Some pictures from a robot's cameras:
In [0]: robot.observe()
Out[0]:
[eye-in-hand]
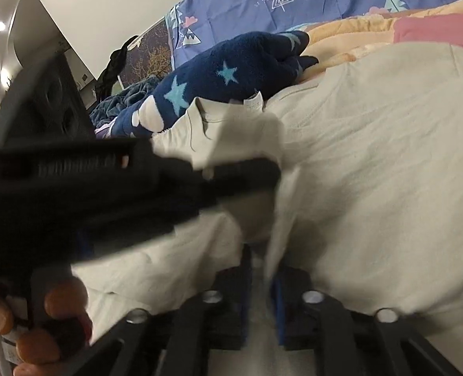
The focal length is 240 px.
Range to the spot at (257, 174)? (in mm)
111 millimeters
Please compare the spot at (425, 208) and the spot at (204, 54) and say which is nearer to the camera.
the spot at (425, 208)
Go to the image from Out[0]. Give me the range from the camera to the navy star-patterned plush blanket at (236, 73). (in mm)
240 millimeters
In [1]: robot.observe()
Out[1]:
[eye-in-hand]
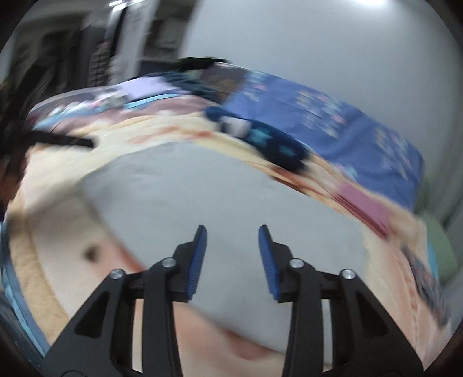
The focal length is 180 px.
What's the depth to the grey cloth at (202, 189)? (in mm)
286 millimeters
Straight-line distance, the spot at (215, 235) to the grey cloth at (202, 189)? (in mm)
95 millimeters
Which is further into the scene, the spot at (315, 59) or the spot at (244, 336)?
the spot at (315, 59)
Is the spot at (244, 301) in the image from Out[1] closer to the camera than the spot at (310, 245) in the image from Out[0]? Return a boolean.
false
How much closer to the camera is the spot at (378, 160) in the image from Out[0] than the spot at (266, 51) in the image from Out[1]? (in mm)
1014 millimeters
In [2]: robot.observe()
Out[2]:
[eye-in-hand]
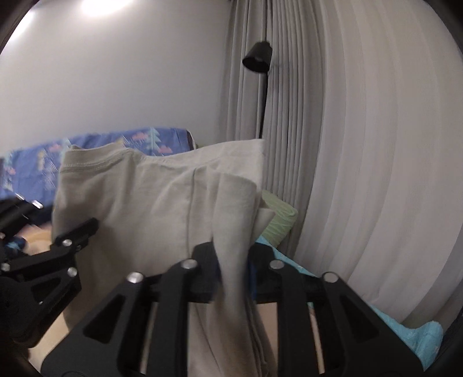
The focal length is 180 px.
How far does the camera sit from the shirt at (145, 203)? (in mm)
148 millimeters
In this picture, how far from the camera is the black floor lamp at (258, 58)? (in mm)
588 millimeters
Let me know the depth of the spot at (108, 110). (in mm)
879 millimeters
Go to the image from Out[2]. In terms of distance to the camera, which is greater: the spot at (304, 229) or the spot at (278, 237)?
the spot at (304, 229)
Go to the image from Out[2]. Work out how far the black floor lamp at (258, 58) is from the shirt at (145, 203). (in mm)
713 millimeters
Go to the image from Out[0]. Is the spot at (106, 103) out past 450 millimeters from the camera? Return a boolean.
true
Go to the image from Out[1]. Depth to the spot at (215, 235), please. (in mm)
215 millimeters
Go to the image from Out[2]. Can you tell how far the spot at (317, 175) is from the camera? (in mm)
681 millimeters
